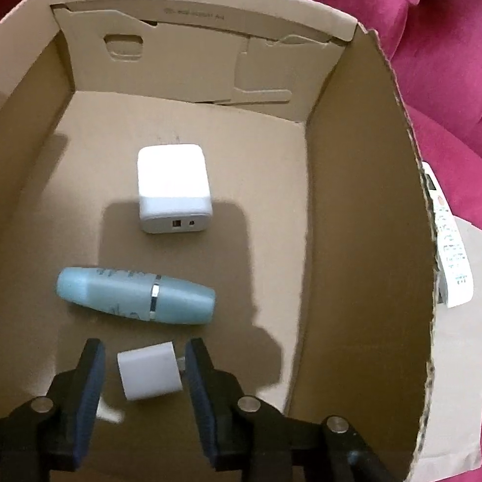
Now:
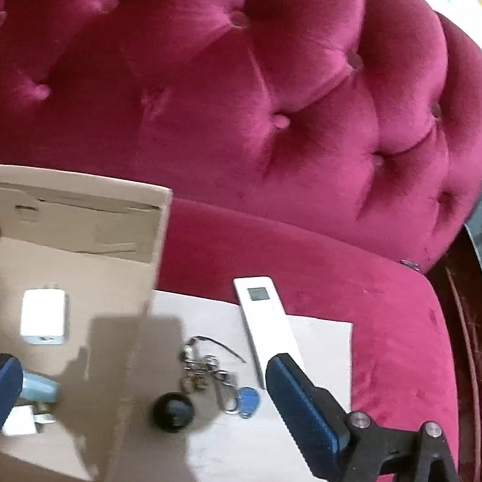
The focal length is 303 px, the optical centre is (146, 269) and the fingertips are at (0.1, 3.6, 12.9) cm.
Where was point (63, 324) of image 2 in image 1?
[209, 197]
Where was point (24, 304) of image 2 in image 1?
[140, 168]
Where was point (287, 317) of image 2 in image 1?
[453, 217]
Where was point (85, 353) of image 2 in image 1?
[242, 245]
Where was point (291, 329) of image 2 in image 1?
[459, 233]
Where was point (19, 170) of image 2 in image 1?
out of view
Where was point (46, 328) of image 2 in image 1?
[185, 201]
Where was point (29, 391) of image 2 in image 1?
[170, 308]
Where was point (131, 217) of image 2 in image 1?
[294, 50]
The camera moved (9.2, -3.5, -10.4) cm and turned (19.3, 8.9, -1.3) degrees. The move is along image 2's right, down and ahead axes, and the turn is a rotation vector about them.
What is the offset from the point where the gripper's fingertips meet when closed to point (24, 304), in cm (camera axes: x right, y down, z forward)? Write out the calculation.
In image 1: (140, 168)
Lens distortion: too large to triangulate
Depth by eye ~ 28.8 cm
Right of the camera ~ -12.5 cm
Down from the camera ~ 3.6 cm
From the fingertips = (right, down, depth) - fingertips = (-12.5, 3.6, 28.8) - (0.1, 3.6, 12.9) = (-12.6, 0.0, 15.9) cm
Between the fingers? no
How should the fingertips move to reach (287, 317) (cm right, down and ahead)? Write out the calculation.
In image 1: (453, 217)
Lens distortion: too large to triangulate
Depth by eye ~ 32.4 cm
Right of the camera ~ 16.4 cm
Down from the camera ~ 5.7 cm
From the fingertips = (right, down, depth) - fingertips = (16.4, 5.7, 32.4) - (0.1, 3.6, 12.9) = (16.3, 2.1, 19.5) cm
Between the fingers? no
